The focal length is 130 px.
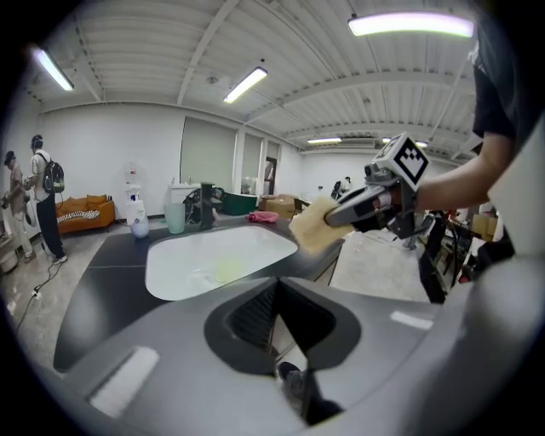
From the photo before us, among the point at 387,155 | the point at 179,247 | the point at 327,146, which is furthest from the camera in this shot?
the point at 327,146

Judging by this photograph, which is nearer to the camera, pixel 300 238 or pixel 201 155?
pixel 300 238

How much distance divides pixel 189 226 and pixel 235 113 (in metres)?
4.01

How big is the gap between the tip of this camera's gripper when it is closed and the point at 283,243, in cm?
34.8

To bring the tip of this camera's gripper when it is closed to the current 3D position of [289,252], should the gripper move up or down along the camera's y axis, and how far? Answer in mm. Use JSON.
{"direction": "down", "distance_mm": 58}

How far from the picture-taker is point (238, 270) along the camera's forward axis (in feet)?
0.98

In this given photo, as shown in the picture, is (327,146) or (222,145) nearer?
(222,145)

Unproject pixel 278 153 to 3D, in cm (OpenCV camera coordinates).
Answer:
(12.9, -263.2, 498.0)

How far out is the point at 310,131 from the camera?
147.76 inches

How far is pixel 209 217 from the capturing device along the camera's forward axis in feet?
1.60

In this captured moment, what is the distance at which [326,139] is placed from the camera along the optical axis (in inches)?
143.94

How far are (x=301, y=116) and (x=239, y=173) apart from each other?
2.52 m

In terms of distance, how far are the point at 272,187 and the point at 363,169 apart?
11.723 feet

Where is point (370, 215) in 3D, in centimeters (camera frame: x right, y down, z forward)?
(14.2, -0.2, 16.6)

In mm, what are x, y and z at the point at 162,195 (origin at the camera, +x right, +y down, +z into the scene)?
(-2751, -537, 2527)

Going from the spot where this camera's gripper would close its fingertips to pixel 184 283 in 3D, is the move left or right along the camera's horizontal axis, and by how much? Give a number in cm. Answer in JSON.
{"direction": "left", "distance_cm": 19.7}

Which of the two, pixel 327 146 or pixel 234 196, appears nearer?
pixel 234 196

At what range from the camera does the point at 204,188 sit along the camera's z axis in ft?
1.47

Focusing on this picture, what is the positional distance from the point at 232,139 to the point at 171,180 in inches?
87.36

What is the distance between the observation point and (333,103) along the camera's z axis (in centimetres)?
216.1

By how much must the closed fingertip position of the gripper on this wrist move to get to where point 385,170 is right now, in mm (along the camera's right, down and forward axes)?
(159, -124, 43)

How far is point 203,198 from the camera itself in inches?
17.95

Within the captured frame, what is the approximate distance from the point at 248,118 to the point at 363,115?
3.12 m

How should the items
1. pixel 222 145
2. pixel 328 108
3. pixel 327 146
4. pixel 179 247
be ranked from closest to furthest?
pixel 179 247, pixel 328 108, pixel 222 145, pixel 327 146

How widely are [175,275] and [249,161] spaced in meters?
4.55

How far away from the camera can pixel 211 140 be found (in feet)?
10.31

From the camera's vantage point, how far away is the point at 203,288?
8.63 inches
